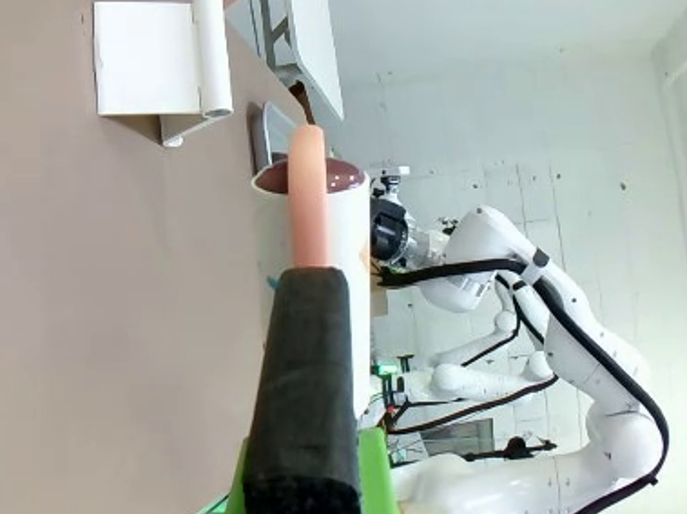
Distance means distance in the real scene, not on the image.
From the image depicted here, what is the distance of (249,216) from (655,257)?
11.561 feet

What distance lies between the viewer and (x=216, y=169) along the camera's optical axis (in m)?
0.765

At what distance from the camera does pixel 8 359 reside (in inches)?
13.61

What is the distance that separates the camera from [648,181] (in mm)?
3783

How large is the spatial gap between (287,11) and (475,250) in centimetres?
83.0

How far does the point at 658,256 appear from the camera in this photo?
373.2cm

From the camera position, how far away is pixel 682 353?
3.619 meters

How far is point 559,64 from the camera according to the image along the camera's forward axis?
13.113ft

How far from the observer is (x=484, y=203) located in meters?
4.130

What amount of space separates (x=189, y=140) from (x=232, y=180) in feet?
0.460

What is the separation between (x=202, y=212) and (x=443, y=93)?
3.785 m

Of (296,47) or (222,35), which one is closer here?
(222,35)

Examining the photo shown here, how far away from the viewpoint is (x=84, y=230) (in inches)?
17.81

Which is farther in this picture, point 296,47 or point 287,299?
point 296,47

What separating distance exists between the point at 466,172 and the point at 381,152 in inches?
23.40

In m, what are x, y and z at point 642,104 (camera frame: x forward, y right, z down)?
(3.816, 1.901, -0.996)

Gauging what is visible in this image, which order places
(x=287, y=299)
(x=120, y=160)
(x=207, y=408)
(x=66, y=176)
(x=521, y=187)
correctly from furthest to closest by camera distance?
(x=521, y=187) > (x=207, y=408) > (x=120, y=160) > (x=66, y=176) > (x=287, y=299)

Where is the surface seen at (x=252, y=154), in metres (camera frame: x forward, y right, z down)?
(0.923, -0.128, -0.148)

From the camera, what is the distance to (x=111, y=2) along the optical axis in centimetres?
50.4

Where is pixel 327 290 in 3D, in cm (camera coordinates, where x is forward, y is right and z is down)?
(14.2, -0.4, 0.7)

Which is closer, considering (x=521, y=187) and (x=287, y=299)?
(x=287, y=299)

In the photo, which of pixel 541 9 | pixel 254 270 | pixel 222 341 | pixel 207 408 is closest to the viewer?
pixel 207 408
